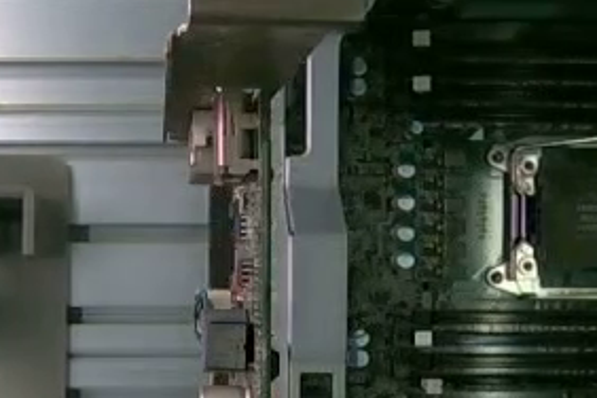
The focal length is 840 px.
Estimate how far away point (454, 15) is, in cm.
37.8
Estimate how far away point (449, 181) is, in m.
0.386
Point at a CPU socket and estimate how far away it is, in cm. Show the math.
Position in the image: (593, 204)
Edges: (588, 297), (591, 138)
Span in pixels = √((591 - 588)² + (297 - 138)²) = 159 px
Actual span ≈ 7.4 cm
Depth = focal length × actual span / span in pixels = 840 × 7.4 / 159 = 39.1 cm
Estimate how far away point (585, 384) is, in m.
0.388
